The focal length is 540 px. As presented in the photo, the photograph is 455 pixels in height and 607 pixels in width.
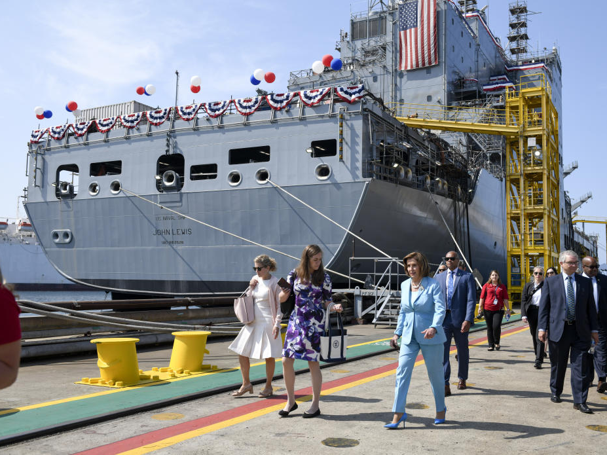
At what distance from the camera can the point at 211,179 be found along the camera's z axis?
20591 millimetres

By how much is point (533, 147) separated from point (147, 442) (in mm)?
26995

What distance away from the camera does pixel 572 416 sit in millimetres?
5798

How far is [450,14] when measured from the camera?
105 ft

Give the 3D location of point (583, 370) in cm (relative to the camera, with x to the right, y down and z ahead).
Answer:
(318, 163, 612)

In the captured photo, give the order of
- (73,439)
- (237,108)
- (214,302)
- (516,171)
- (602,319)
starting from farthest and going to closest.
1. (516,171)
2. (237,108)
3. (214,302)
4. (602,319)
5. (73,439)

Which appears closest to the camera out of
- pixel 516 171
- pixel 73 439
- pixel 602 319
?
pixel 73 439

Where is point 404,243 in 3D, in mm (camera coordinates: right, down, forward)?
(4118, 669, 22093)

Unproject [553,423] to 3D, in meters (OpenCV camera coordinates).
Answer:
(2.55, 1.99, 5.50)

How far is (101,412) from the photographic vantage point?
573 cm

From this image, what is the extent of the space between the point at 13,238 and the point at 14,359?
70.8 metres

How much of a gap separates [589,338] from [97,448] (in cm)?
542

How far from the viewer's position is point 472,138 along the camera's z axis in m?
31.1

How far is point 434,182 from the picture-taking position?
22973mm

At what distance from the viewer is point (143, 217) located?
21.5m

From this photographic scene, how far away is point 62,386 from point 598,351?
7.36 m

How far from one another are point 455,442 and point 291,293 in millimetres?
2253

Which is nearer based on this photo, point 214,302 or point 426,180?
point 214,302

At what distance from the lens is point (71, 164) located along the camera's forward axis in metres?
23.6

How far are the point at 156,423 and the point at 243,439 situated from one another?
1083 mm

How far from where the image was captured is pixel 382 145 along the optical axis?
62.3 ft

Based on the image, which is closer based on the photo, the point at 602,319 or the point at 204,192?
the point at 602,319

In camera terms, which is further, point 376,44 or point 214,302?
point 376,44
